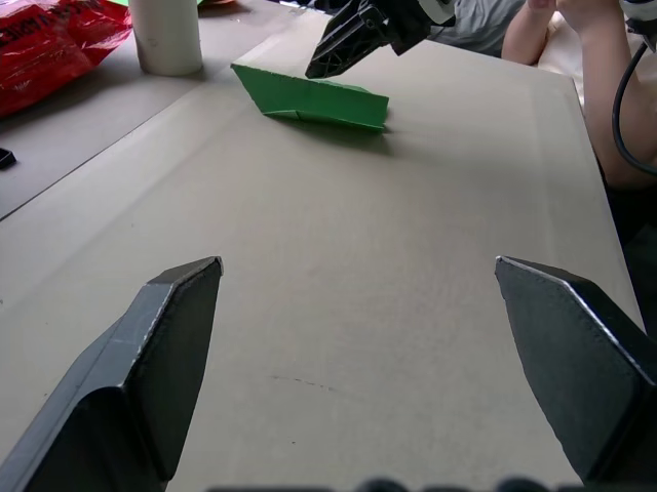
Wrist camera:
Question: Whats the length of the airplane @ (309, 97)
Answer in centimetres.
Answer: Roughly 12.9 cm.

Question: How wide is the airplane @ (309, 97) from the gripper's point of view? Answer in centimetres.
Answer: Maybe 3.4 cm.

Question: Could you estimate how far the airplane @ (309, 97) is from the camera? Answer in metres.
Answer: That's 0.349 m.

